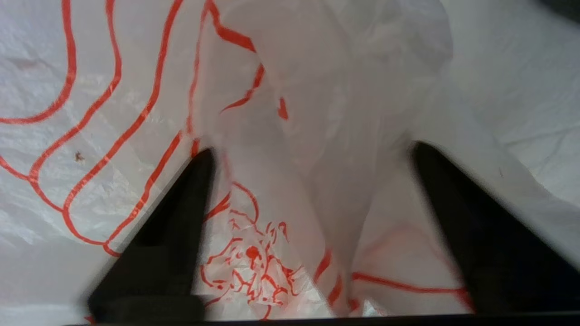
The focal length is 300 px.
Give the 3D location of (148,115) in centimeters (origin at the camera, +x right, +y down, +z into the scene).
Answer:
(-6.9, -2.5, 14.5)

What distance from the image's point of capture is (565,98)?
0.600ft

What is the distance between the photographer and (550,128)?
19.8 cm

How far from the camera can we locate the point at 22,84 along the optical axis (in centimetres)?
15.3

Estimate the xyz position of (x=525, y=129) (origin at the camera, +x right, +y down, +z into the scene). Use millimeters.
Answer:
(158, -25, 197)

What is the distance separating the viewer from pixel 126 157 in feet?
0.464

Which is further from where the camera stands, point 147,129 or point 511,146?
point 511,146

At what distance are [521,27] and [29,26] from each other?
242 mm

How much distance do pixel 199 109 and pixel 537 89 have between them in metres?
0.197

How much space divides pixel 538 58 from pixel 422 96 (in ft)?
0.249

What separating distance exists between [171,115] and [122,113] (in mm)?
23

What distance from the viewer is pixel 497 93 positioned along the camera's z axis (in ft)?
0.580

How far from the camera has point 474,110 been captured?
18.2cm

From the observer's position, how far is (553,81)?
175 millimetres

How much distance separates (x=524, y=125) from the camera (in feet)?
0.637

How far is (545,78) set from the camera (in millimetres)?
173

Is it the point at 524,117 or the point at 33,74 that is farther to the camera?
the point at 524,117

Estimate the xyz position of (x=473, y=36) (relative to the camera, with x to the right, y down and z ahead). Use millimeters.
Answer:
(96, -68, 154)

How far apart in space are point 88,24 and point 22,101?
6.1 cm

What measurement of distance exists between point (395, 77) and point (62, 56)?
0.165 meters

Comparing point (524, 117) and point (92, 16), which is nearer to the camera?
point (92, 16)
